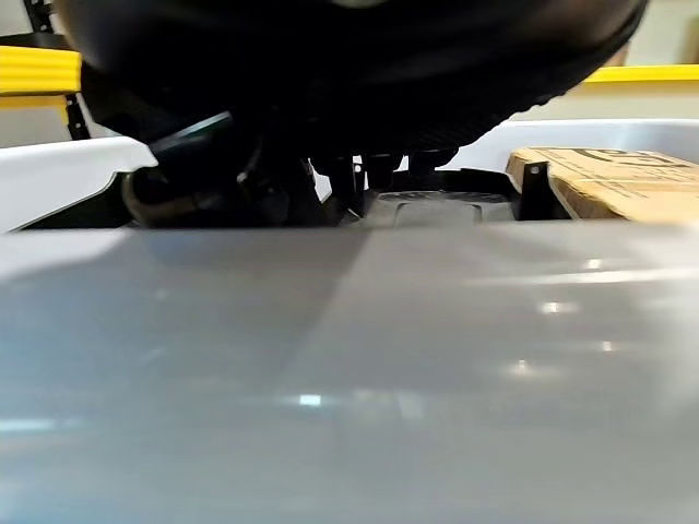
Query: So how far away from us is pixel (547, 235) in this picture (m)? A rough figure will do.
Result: 0.07
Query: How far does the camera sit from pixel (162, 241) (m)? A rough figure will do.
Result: 0.07
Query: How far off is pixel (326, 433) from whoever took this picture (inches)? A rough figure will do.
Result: 2
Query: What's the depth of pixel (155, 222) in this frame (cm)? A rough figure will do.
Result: 7
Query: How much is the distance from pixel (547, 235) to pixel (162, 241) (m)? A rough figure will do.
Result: 0.08
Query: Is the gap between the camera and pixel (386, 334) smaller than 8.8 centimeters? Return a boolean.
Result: true
